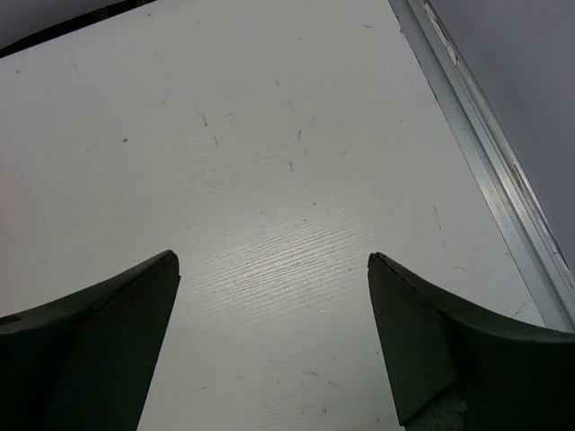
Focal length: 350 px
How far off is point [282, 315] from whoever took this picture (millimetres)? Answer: Roughly 374 mm.
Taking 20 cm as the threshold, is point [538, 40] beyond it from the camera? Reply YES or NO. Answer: YES.
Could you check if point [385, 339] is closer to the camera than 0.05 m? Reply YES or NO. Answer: NO.
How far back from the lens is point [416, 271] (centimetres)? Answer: Roughly 36.4 cm.
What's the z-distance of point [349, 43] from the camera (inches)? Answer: Roughly 17.7 in.
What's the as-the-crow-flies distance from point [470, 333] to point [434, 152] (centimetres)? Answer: Roughly 36.4 cm.
